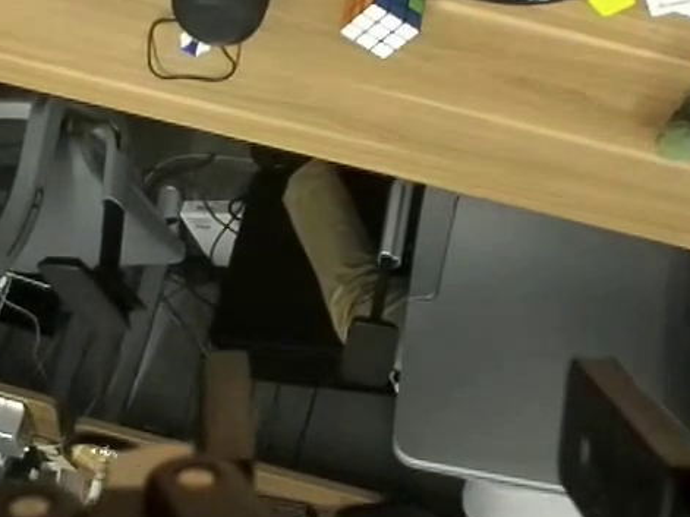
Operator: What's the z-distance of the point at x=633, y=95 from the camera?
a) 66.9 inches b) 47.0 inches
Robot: b
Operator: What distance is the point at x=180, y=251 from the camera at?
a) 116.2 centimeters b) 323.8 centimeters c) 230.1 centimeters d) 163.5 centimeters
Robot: c
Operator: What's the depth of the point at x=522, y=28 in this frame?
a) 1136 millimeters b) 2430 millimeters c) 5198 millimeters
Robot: a
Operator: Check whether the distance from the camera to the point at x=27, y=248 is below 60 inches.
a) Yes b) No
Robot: b
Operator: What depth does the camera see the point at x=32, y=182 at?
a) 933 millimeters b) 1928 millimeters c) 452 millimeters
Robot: b
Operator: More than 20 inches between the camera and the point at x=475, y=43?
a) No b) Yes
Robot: b
